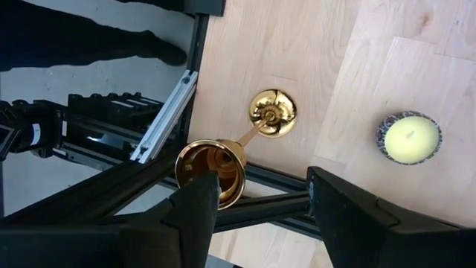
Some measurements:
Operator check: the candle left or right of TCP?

right

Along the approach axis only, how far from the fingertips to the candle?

15.8 cm

